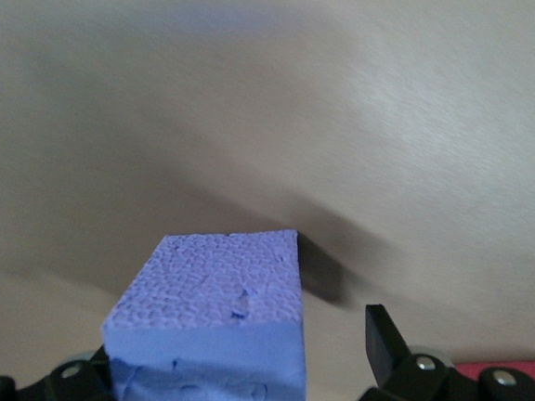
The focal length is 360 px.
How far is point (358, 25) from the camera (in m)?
0.137
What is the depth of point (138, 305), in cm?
11.0
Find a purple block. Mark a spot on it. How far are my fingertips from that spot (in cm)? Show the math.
Where the fingertips would meet: pixel (260, 310), depth: about 16.4 cm
Purple block: pixel (204, 326), depth: about 10.1 cm
Ahead = object depth - fingertip depth = 10.1 - 16.4 = -6.3 cm
Right of the fingertips: about -1.2 cm
Down from the fingertips: about -1.8 cm
Total distance = sqrt(ahead^2 + right^2 + down^2) = sqrt((-6.3)^2 + (-1.2)^2 + (-1.8)^2) = 6.7 cm
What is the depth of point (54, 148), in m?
0.151
